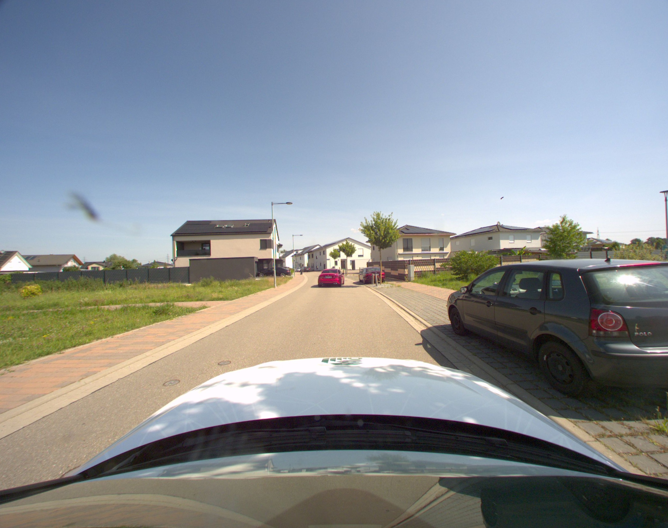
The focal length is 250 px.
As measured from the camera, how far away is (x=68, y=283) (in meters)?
28.8

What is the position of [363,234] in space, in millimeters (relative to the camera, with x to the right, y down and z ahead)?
(1970, -2153, 19560)

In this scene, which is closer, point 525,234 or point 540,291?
point 540,291

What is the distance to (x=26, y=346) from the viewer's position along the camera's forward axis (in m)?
4.68

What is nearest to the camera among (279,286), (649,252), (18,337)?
(18,337)

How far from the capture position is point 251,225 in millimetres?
38012

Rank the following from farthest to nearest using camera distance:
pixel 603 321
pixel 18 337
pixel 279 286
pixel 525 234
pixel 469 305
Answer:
1. pixel 525 234
2. pixel 279 286
3. pixel 18 337
4. pixel 469 305
5. pixel 603 321

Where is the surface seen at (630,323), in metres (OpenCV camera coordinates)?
(2.75, 0.57, 2.35)

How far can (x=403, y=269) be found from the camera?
22359 mm

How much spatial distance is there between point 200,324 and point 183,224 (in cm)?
3751

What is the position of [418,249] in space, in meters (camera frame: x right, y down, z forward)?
(12.67, -2.01, 39.66)

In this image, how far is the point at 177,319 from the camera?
7.44m

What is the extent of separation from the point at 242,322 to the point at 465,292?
5682 millimetres

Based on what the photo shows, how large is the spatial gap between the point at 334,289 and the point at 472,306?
1291cm

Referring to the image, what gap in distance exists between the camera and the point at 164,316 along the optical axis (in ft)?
25.0

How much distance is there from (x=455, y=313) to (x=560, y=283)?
261 centimetres

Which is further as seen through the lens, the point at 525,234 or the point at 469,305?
the point at 525,234

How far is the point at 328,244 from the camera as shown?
2813 inches

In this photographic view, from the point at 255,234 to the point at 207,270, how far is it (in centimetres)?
796

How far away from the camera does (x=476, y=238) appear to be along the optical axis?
150 ft

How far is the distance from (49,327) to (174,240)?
108ft

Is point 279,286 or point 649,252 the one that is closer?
point 649,252

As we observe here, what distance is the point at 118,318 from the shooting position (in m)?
7.39
